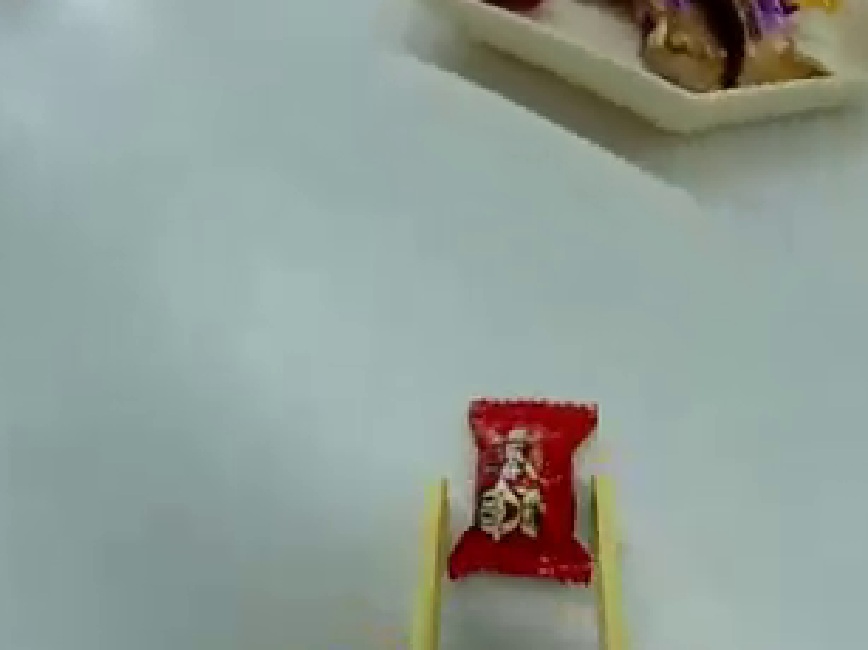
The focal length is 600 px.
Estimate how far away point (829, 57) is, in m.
0.201
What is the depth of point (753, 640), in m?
0.126
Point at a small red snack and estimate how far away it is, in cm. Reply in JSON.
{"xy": [524, 507], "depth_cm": 13.0}
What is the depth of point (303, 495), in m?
0.139
